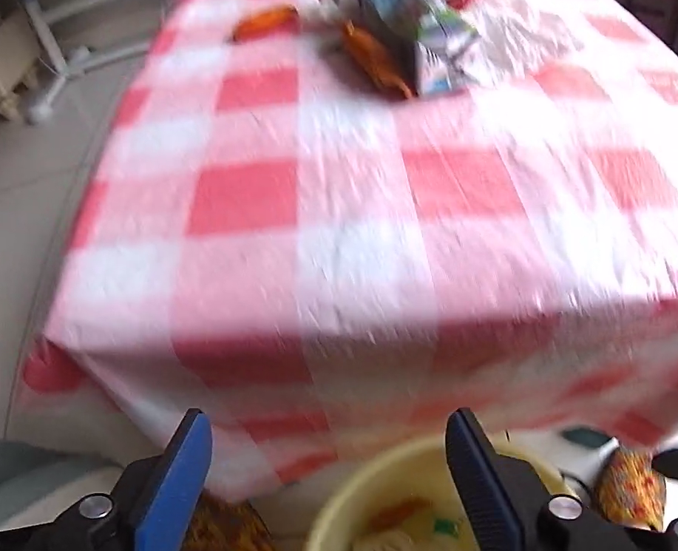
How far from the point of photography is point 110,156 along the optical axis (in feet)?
0.86

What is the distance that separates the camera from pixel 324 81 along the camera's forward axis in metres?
0.29

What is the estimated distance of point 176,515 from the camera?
0.08m

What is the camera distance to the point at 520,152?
0.789 feet

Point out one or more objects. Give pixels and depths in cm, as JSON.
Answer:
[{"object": "tablecloth", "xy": [403, 205], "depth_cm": 22.0}]

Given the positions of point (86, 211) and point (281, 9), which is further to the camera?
point (281, 9)

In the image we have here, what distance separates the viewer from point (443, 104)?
0.27 meters

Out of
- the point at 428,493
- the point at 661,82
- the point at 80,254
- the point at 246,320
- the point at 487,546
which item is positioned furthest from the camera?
the point at 428,493

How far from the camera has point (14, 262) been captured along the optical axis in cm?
80.5

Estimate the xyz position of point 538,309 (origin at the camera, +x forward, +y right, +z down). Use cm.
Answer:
(18.3, 8.6, 1.4)

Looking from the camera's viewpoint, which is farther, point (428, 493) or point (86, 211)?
point (428, 493)

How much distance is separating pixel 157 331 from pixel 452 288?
0.422 ft

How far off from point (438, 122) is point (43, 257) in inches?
34.02

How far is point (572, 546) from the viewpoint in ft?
0.20

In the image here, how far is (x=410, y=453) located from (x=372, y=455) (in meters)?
0.09

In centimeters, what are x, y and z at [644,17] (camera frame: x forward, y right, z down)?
(112.4, 106.1, -91.1)

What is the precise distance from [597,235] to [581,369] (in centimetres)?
8.9

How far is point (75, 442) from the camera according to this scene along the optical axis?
57.9 centimetres
